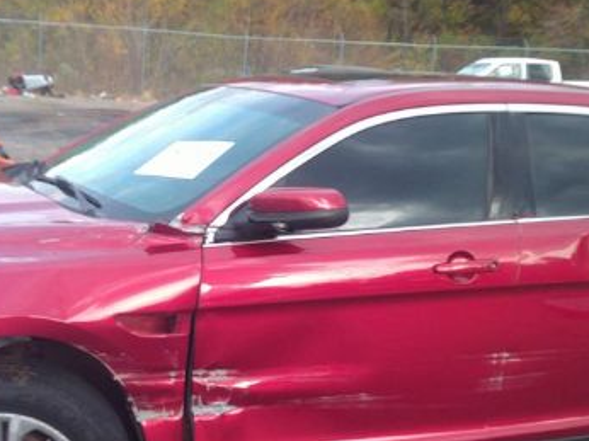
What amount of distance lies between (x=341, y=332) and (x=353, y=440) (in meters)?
0.41

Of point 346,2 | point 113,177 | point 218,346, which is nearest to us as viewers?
point 218,346

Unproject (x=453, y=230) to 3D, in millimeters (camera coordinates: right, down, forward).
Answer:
(581, 44, 3795)

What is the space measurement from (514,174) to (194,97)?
1.50 m

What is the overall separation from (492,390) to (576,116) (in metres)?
1.18

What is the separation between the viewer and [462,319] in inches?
148

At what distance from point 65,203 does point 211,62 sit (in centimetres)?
2830

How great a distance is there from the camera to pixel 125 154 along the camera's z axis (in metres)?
4.26

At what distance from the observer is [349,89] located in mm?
4112

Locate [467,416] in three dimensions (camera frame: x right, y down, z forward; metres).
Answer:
(0.65, 0.75, 3.84)

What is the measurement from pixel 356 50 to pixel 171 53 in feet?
19.2

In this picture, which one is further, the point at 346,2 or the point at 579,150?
the point at 346,2

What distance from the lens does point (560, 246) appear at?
394cm

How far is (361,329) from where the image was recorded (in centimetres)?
359

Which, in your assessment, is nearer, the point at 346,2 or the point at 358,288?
the point at 358,288

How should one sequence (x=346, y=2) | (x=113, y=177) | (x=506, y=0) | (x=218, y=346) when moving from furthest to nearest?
(x=506, y=0) > (x=346, y=2) > (x=113, y=177) > (x=218, y=346)

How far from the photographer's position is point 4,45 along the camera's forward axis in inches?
1218

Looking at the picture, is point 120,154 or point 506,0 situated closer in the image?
point 120,154

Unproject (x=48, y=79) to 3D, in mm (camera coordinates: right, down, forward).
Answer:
(-7045, -4021, 28933)

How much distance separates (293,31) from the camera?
116 ft

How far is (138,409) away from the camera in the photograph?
10.8ft

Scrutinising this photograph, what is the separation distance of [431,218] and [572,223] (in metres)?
0.60

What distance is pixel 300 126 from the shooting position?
3.78m
